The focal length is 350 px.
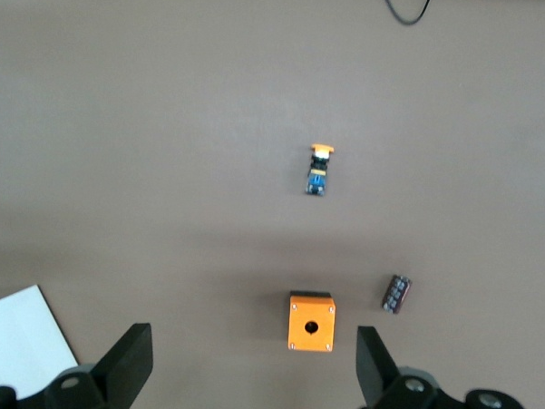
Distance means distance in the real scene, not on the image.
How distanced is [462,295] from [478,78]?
37.1 centimetres

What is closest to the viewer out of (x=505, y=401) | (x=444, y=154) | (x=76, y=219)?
(x=505, y=401)

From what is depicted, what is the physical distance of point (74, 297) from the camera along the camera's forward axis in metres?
0.638

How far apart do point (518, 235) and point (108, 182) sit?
71.6 centimetres

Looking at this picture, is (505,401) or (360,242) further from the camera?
(360,242)

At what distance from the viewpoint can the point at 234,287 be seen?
24.53 inches

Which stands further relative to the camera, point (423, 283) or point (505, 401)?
point (423, 283)

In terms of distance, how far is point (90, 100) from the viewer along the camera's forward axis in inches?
23.70

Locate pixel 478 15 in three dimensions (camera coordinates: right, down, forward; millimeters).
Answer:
(335, -307, 560)

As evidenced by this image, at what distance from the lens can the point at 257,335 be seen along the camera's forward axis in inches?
24.80

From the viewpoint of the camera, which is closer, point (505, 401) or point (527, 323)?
point (505, 401)

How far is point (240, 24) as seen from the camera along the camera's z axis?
22.77 inches

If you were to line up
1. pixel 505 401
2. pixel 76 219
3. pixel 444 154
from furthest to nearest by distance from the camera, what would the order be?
pixel 76 219, pixel 444 154, pixel 505 401

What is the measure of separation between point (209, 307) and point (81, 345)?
250 millimetres

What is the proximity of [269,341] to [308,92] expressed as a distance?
0.440 meters

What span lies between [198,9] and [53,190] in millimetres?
398

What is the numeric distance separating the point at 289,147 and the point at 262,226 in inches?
5.62

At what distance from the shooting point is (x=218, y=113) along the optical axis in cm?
59.4

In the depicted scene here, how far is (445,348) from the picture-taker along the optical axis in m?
0.617

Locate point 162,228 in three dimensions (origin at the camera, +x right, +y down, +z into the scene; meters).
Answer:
(-0.192, 0.041, 0.618)

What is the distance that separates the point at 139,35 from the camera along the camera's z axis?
0.588 metres

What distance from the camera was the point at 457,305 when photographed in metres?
0.608

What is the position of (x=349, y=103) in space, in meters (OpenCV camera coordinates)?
(0.129, -0.168, 0.583)
